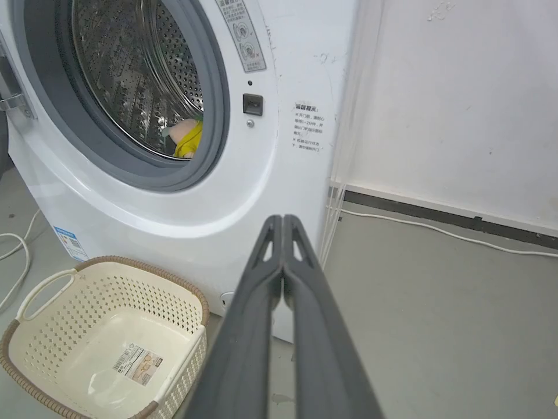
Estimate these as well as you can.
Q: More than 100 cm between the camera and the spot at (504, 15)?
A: Nope
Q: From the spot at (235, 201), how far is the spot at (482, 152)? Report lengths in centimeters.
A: 67.9
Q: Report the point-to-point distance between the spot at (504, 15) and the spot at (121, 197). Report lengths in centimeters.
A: 83.6
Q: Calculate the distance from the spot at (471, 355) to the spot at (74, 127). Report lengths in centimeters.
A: 85.9
